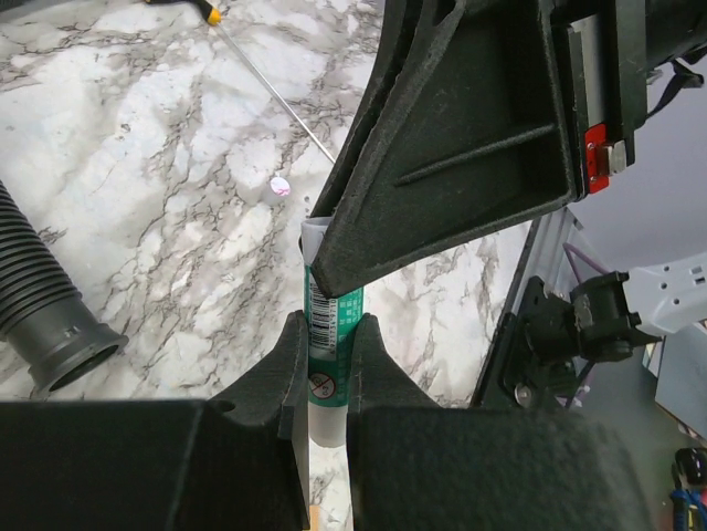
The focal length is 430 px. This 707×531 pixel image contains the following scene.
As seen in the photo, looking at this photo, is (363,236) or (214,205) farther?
(214,205)

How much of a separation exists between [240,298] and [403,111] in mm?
272

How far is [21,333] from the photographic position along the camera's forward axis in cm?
23.1

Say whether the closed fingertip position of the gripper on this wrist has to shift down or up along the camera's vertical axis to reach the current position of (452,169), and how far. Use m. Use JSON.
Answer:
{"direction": "up", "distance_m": 0.048}

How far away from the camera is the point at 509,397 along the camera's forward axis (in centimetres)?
49.9

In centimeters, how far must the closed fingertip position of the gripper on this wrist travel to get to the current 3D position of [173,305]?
21.6

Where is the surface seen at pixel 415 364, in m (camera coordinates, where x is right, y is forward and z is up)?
(0.060, 0.442, -0.095)

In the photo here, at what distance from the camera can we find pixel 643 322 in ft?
1.396

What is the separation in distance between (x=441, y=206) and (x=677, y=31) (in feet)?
0.305

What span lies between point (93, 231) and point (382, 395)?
0.987 ft

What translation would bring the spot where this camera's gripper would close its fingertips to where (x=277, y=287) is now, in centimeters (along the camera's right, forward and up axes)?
(-6.3, 23.0, 0.5)

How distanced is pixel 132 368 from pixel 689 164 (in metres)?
0.745

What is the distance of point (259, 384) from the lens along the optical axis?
0.286ft

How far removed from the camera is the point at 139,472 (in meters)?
0.031

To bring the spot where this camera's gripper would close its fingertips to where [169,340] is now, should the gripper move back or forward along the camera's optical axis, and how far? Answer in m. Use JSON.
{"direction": "forward", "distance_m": 0.163}

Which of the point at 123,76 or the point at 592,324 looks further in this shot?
the point at 592,324

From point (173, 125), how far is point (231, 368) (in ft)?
0.704

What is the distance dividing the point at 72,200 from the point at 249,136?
0.554ft

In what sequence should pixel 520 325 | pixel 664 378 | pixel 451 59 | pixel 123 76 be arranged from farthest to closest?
1. pixel 664 378
2. pixel 520 325
3. pixel 123 76
4. pixel 451 59

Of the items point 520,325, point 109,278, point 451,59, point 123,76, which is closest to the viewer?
point 451,59

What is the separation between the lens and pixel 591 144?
0.406 ft

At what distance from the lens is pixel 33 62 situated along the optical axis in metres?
0.322

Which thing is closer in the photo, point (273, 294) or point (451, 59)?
point (451, 59)

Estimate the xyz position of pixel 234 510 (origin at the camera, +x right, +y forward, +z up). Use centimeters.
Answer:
(-1.2, 4.3, -2.4)

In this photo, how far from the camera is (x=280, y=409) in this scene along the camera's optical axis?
73mm

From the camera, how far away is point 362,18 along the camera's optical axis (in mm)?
608

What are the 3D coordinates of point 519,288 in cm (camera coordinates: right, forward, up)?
(22.4, 59.7, -2.4)
